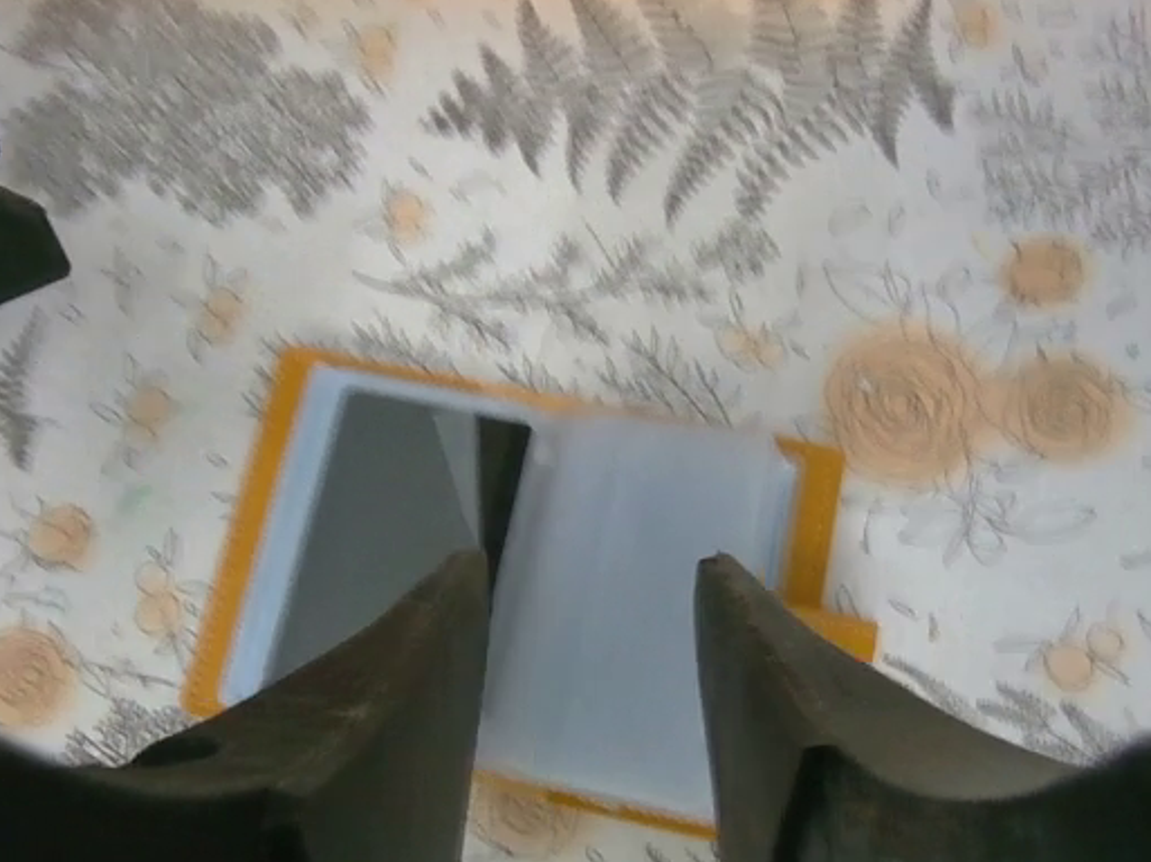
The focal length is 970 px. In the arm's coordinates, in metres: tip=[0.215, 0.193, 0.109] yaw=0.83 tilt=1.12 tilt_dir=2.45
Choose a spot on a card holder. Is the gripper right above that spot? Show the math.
Card holder: at (645, 535)
Spot straight below the gripper: (635, 624)
Gap right in the picture ≈ 0.003 m
Gap up in the picture ≈ 0.022 m
Picture right, in the arm's axes = (cos(yaw), sin(yaw)) = (cos(0.83), sin(0.83)) = (0.675, 0.738)
Picture up, in the arm's axes = (-sin(yaw), cos(yaw)) = (-0.738, 0.675)
Move = gap right × picture right + gap up × picture up = 0.003 × (0.675, 0.738) + 0.022 × (-0.738, 0.675) = (-0.014, 0.017) m
Target = tip + move = (0.215, 0.193) + (-0.014, 0.017) = (0.201, 0.210) m
Length of the move = √((-0.014)² + 0.017²) = 0.022 m
Lined up (within 0.02 m)? 0.022 ≥ 0.02, so no
